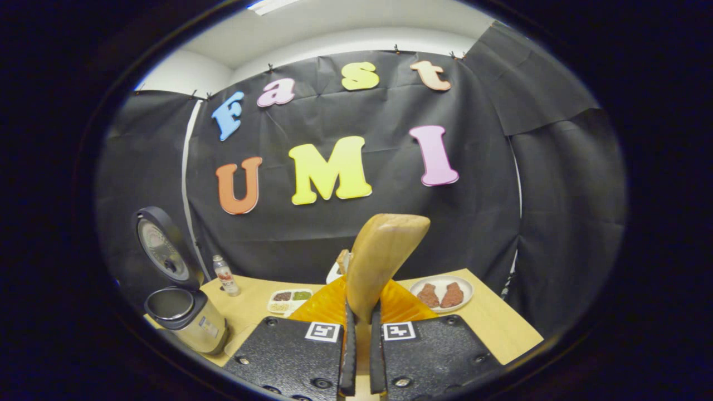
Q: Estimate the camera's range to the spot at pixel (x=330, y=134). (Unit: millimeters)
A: Roughly 757 mm.
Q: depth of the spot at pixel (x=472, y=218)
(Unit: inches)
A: Its depth is about 26.1 in.
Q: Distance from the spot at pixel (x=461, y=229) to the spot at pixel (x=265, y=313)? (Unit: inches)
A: Looks like 32.8 in.
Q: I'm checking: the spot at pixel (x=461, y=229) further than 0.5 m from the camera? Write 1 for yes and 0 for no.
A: 1
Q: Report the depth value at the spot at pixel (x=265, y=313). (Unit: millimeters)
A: The depth is 403 mm.
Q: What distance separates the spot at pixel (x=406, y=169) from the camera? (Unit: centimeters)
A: Its depth is about 70.1 cm.
